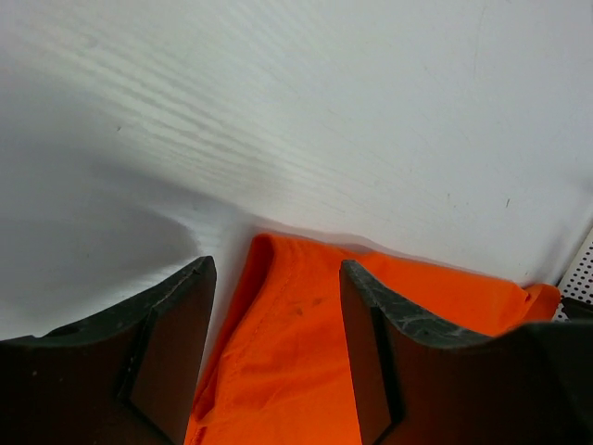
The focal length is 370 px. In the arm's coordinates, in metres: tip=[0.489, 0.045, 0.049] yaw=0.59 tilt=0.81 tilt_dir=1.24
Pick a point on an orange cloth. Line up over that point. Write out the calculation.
Orange cloth: at (274, 387)
Going straight down, the gripper lands at: (240, 243)
Error right in the image ≈ 0.016 m
Error up in the image ≈ -0.103 m
Image right, in the arm's axes = (cos(yaw), sin(yaw)) = (cos(0.59), sin(0.59)) = (0.831, 0.556)
Image up, in the arm's axes = (-sin(yaw), cos(yaw)) = (-0.556, 0.831)
Move = error right × image right + error up × image up = 0.016 × (0.831, 0.556) + (-0.103) × (-0.556, 0.831) = (0.071, -0.077) m
Goal = tip + move = (0.489, 0.045) + (0.071, -0.077) = (0.560, -0.032) m
Length of the move = √(0.071² + (-0.077)²) = 0.105 m
Lined up already (within 0.02 m)? 0.105 ≥ 0.02, so no
